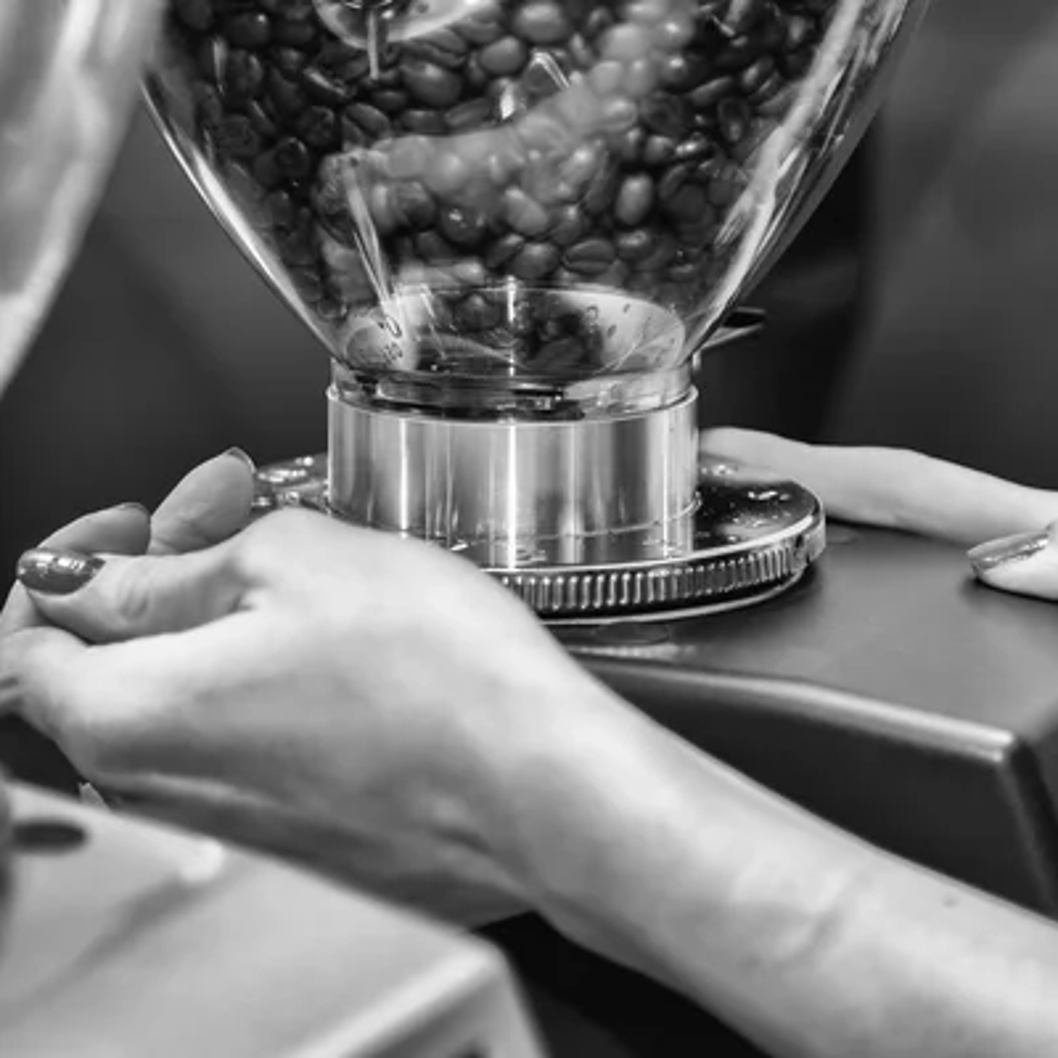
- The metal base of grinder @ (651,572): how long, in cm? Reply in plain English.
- That's around 10.2 centimetres.
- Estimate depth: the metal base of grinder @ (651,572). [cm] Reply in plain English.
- Approximately 52.4 centimetres.
